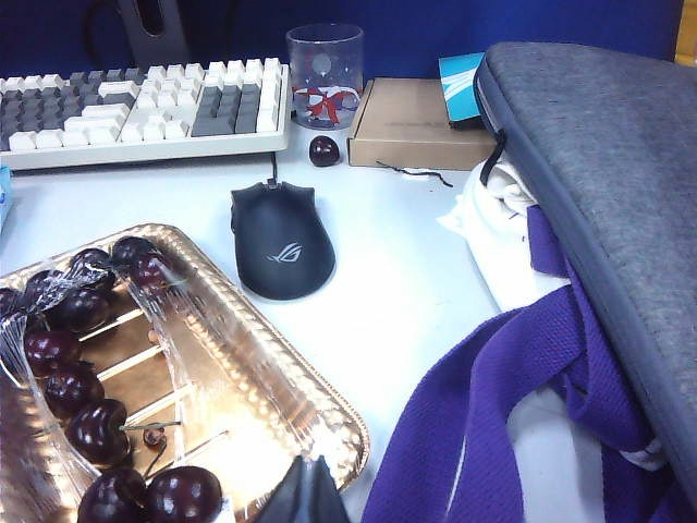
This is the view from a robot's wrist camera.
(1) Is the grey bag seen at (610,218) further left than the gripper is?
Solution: nope
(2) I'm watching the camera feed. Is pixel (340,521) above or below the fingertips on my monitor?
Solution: below
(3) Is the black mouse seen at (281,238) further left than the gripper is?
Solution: yep
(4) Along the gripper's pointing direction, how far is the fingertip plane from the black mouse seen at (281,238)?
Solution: 21.4 cm
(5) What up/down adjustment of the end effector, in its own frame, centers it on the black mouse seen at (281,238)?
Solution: 7.2 cm down
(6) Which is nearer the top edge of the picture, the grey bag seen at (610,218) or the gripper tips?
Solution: the grey bag seen at (610,218)
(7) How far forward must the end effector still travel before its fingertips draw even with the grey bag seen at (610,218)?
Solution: 14.0 cm
